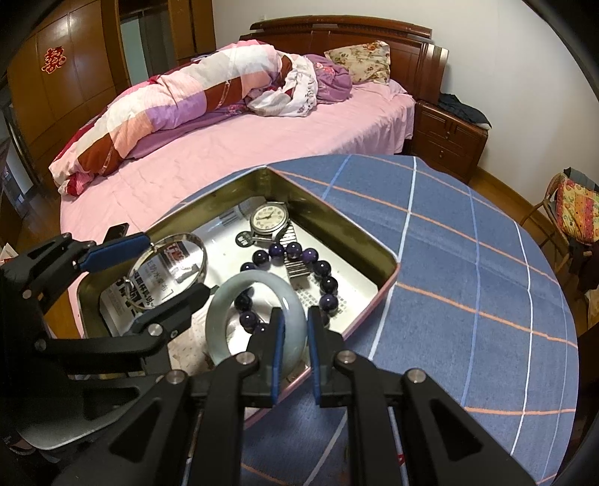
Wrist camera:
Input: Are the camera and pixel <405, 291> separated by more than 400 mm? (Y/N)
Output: N
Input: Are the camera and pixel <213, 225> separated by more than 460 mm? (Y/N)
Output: N
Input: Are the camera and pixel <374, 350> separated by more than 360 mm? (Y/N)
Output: N
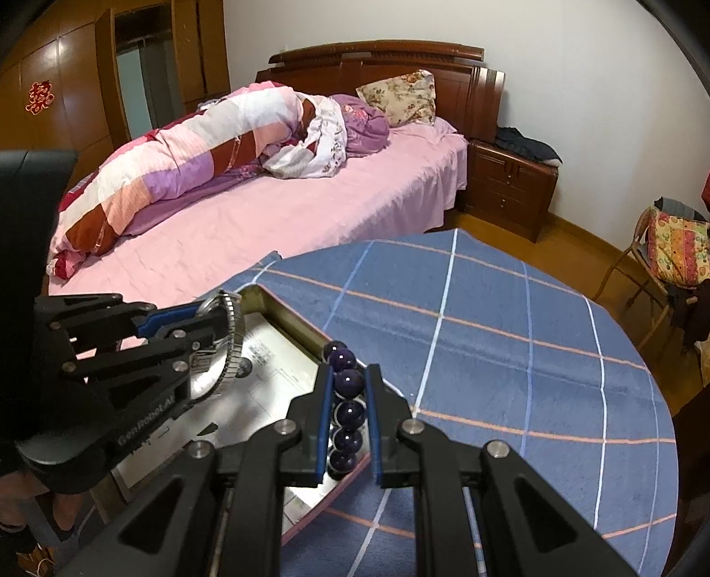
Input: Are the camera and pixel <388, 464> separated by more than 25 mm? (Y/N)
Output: Y
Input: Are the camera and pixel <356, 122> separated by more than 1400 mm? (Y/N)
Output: N
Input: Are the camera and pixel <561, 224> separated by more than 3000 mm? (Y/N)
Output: N
